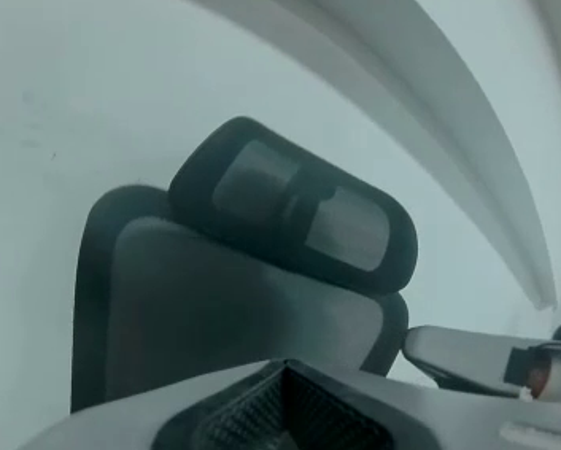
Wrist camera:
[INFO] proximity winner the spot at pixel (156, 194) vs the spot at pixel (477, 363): The spot at pixel (477, 363).
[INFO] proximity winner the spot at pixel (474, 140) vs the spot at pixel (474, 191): The spot at pixel (474, 140).
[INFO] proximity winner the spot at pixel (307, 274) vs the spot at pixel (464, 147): The spot at pixel (307, 274).
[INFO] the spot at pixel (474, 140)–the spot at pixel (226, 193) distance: 0.701 m.
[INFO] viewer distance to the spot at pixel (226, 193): 0.305 m.
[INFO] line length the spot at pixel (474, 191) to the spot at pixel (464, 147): 0.178 m.
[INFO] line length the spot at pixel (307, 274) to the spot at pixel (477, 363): 0.279 m.
